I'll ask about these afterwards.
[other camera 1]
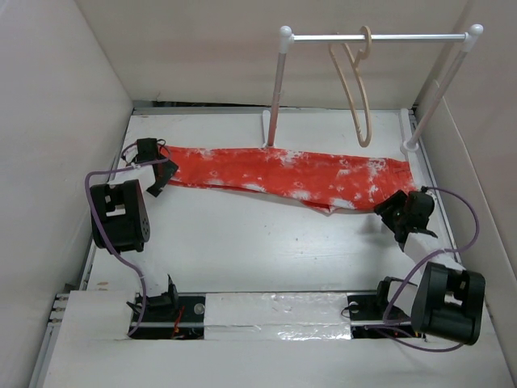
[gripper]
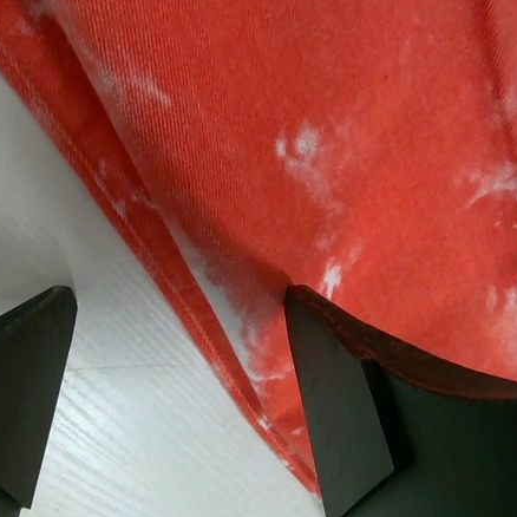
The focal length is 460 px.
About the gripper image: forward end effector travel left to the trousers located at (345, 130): 1.7 inches.
